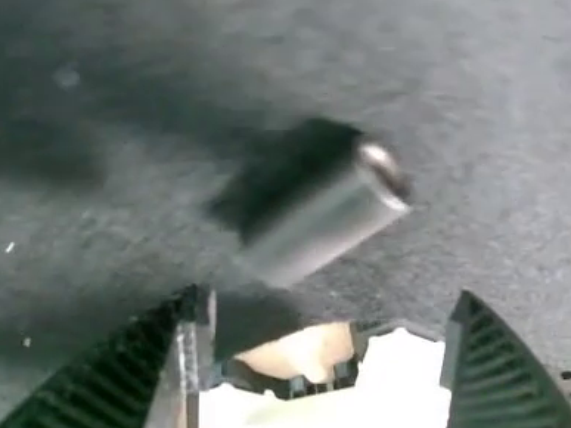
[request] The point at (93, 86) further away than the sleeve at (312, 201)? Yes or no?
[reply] no
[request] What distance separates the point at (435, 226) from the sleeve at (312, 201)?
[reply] About 0.036m apart.
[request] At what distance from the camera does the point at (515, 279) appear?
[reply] Estimated at 0.184m.
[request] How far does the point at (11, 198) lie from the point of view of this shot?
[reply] 0.140m.
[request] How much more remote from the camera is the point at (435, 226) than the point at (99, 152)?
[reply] by 0.029m
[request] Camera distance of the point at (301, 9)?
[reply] Somewhere near 0.113m.
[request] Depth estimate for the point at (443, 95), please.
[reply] About 0.129m.
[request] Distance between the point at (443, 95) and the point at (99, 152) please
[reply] Somewhere around 0.068m.
